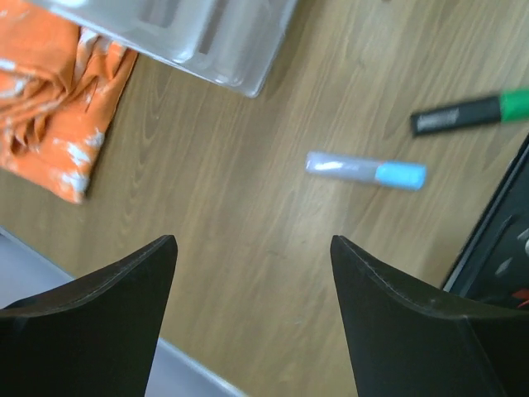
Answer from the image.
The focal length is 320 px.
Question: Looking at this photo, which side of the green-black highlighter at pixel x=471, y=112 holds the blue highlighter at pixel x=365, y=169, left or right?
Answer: left

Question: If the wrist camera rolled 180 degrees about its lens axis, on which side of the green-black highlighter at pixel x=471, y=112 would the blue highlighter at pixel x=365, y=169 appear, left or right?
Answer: right

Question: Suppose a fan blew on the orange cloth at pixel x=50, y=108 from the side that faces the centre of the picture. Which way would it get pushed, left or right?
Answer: left

